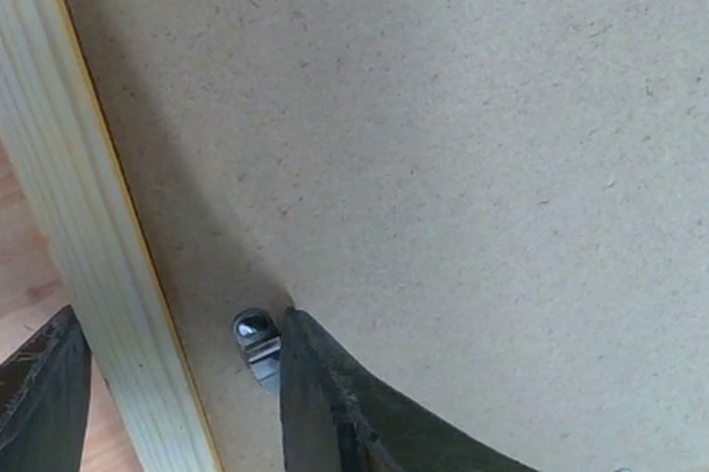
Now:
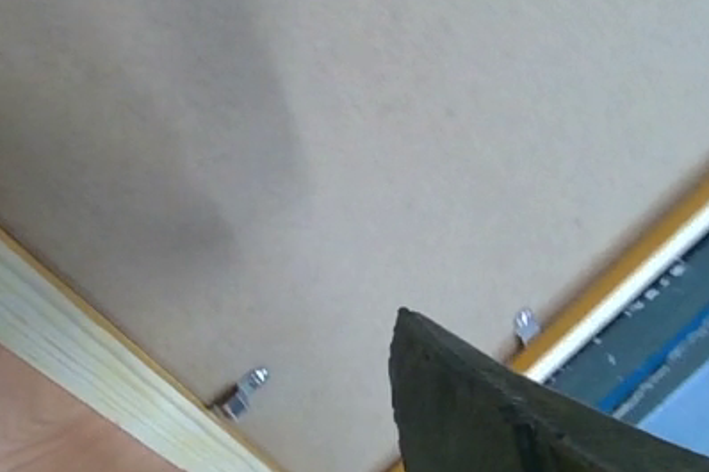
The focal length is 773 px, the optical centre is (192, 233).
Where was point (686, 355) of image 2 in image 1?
out of view
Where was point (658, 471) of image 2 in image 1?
on the gripper
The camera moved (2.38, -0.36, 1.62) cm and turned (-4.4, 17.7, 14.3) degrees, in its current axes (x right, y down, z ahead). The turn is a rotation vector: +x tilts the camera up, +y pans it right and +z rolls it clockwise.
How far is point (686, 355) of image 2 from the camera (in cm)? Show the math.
Match in image 1: out of view, so can't triangulate
Estimated depth ≈ 39.7 cm
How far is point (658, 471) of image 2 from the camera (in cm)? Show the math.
Match in image 1: it moves with the camera, so can't triangulate
Estimated depth ≈ 7.6 cm
